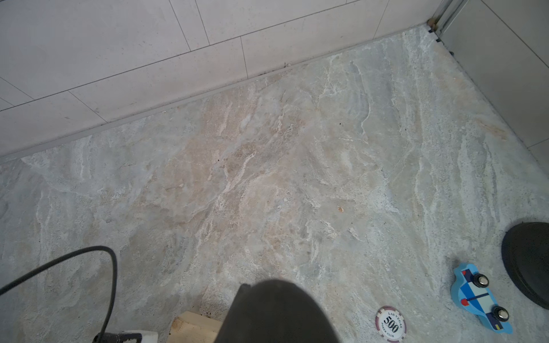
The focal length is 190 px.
Question: Checking: how far is the poker chip @ (390, 320) from my camera right now?
[A] 28 cm [B] 17 cm
Answer: [A] 28 cm

Question: dist pixel (81, 40) to the poker chip @ (390, 320)?
[A] 275 cm [B] 61 cm [C] 129 cm
Answer: [B] 61 cm

Question: Between pixel (81, 40) and pixel (447, 10), which is further from where the shot was taken?
[A] pixel (81, 40) [B] pixel (447, 10)
Answer: [B] pixel (447, 10)

Question: Find the distance between pixel (171, 194) and the camera.
[A] 22 cm [B] 14 cm [C] 58 cm [D] 36 cm
Answer: [D] 36 cm

Question: Length of the straight line joining pixel (356, 98) and pixel (389, 65)?
[A] 21 cm [B] 75 cm [C] 39 cm [D] 11 cm
Answer: [D] 11 cm

Question: How far is pixel (432, 147) from where the picture was taken?
[A] 35 cm [B] 17 cm
Answer: [A] 35 cm

Question: More than 90 cm between the camera and pixel (356, 98)?
[A] No [B] Yes
Answer: [A] No

